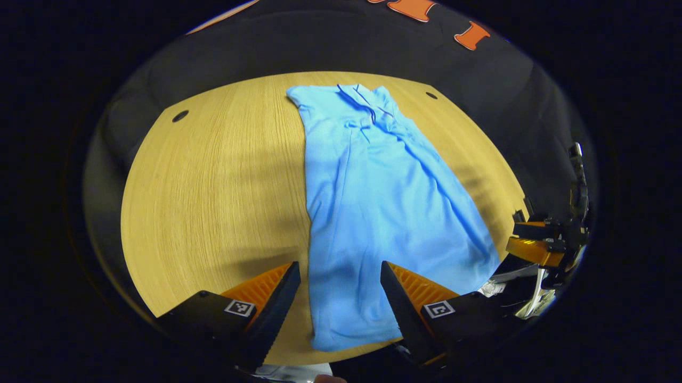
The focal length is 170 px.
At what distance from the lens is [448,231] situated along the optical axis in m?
0.219

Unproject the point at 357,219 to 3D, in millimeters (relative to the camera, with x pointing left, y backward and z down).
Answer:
(-20, -207, 34)

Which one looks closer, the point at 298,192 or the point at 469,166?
the point at 298,192

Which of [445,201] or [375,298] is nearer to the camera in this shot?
[375,298]

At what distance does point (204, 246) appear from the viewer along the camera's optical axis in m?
0.163

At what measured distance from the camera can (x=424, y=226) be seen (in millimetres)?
217

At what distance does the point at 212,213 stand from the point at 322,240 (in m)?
0.158

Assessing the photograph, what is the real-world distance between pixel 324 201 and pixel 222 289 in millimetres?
192

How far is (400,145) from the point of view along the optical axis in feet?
0.931

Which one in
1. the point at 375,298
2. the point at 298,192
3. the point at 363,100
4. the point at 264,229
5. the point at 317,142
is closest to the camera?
the point at 375,298

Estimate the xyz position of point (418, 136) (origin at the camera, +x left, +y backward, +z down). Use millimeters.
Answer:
(-159, -304, -137)

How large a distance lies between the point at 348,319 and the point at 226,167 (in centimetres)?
29.2

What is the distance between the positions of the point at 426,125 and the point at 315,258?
1.369ft

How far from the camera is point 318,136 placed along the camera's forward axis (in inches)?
10.25

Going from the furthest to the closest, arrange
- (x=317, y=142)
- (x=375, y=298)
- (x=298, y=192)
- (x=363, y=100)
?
(x=363, y=100) → (x=317, y=142) → (x=298, y=192) → (x=375, y=298)

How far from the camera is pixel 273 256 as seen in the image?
17.9 centimetres

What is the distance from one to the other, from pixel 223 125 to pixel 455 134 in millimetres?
582

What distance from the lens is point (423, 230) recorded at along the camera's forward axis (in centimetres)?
21.4

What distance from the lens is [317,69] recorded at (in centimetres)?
41.9

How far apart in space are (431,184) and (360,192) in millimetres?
129

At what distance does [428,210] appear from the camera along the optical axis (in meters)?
0.231

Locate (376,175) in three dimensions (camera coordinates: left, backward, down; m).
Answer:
(-0.054, -0.246, -0.035)

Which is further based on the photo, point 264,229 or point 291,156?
point 291,156
